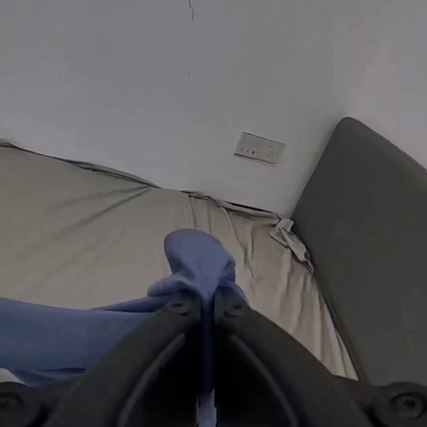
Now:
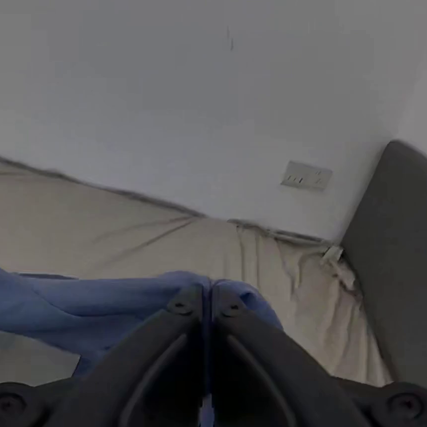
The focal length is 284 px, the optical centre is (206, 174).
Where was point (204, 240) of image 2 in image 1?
[158, 210]
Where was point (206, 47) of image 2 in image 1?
[167, 15]
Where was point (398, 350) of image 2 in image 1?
[352, 319]
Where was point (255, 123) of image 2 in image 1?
[211, 95]
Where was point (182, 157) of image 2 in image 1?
[136, 126]
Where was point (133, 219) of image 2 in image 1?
[85, 190]
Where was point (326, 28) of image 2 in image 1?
[290, 5]
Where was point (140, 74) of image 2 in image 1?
[97, 40]
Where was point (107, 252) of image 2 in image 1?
[60, 224]
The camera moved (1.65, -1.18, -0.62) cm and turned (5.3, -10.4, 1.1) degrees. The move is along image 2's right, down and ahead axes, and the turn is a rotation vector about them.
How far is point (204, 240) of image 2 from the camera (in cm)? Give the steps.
Match in image 1: (158, 210)
Lens distortion: small
Without the rotation = (158, 210) rotated by (-5.3, 10.4, -1.1) degrees = (211, 237)
Disparity in x = 211 − 204 = 7 px, too small to triangulate
Depth ≈ 94.7 cm
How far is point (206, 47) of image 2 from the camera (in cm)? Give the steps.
Match in image 1: (167, 15)
Lens distortion: too large to triangulate
Depth ≈ 83.6 cm
